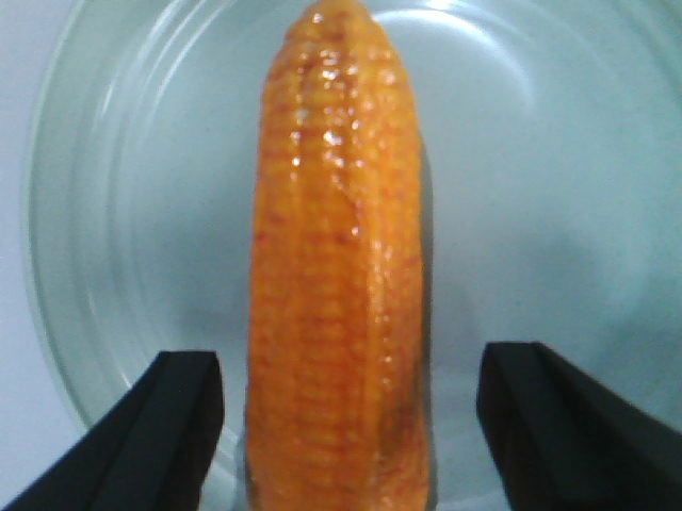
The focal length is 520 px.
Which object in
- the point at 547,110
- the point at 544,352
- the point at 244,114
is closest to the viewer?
the point at 544,352

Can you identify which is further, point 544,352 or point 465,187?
point 465,187

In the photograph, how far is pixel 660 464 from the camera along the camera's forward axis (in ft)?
0.223

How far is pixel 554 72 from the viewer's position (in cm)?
13.4

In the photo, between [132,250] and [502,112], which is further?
[132,250]

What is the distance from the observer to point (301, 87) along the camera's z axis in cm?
11.6

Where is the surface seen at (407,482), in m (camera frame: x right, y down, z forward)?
(0.016, 0.053, 0.118)

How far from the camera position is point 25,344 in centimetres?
19.0

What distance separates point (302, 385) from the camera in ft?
0.372

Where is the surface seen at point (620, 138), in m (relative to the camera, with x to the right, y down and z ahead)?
(0.070, -0.026, 0.130)

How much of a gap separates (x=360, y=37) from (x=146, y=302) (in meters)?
0.102

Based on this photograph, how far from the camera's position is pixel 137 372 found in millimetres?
159

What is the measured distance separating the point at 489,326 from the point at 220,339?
0.258 feet

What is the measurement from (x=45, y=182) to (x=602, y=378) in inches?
6.33

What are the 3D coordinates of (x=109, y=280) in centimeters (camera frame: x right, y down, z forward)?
(-7.1, 1.2, 16.3)

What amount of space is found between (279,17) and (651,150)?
10.5 cm

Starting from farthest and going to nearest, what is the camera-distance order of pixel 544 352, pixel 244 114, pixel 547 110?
1. pixel 244 114
2. pixel 547 110
3. pixel 544 352

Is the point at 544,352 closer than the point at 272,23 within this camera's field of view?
Yes

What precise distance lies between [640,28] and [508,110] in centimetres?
3.4

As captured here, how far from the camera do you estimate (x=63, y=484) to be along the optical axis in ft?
0.254

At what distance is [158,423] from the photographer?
91 millimetres

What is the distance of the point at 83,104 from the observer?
0.156 m
